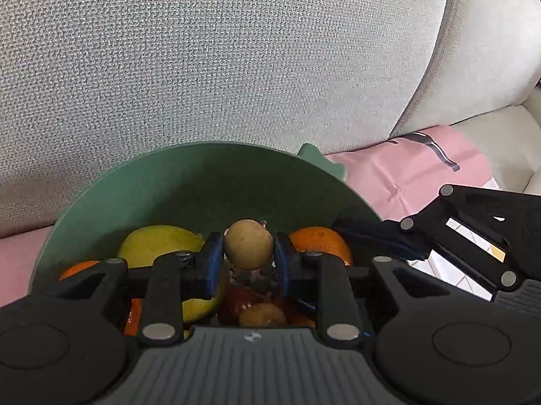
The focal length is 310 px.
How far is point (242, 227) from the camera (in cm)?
13.7
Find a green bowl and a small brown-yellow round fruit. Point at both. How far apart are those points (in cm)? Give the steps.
Green bowl: pixel (204, 186), depth ≈ 18.5 cm
Small brown-yellow round fruit: pixel (249, 242), depth ≈ 13.4 cm
Gap across the image ≈ 3.4 cm
Depth gap = 18.5 − 13.4 = 5.1 cm
Straight-line distance = √(gap across the image² + depth gap²) = √(3.4² + 5.1²) = 6.1 cm
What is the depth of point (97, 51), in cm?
14.2
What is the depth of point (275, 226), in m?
0.211
